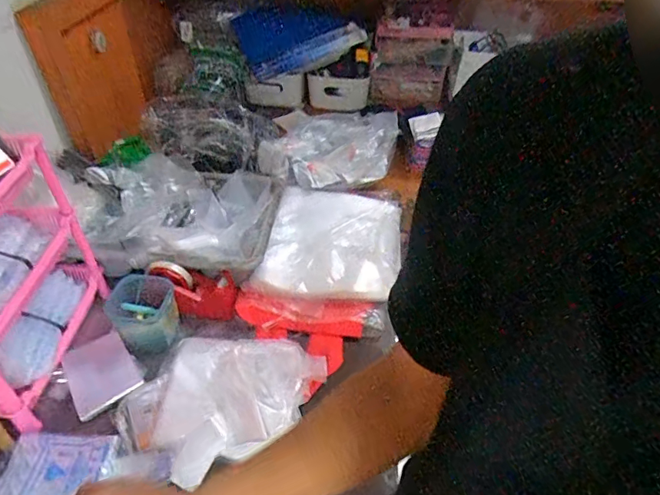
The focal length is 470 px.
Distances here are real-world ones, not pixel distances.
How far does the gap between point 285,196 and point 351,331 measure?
37.3 cm

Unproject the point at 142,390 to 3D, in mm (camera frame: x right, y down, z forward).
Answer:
(-299, 228, 746)

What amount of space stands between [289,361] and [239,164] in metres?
0.516

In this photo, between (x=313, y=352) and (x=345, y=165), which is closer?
(x=313, y=352)

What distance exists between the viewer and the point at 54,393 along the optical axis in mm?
770

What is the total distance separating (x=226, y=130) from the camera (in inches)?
42.50

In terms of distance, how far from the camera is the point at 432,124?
1.222 m

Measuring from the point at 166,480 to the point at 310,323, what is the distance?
33.3cm

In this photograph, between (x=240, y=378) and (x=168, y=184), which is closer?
(x=240, y=378)

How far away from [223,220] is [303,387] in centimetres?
40.6

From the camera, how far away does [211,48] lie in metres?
1.392

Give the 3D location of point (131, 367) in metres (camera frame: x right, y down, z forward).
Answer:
(-0.339, 0.204, 0.801)

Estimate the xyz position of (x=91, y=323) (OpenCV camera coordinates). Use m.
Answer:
(-0.428, 0.136, 0.841)

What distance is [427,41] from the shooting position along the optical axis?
149.8cm

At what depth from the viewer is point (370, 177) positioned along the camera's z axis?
1.158 m

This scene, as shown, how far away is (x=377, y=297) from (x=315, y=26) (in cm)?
88.7

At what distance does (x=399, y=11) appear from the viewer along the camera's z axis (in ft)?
4.610

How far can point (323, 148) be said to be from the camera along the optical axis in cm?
117.7

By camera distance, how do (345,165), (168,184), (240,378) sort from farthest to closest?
(345,165) > (168,184) > (240,378)

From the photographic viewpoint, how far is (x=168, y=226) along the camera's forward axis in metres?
0.933

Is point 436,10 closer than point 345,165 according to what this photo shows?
No

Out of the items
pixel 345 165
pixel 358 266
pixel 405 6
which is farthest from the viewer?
pixel 405 6

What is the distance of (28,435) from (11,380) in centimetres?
8.5
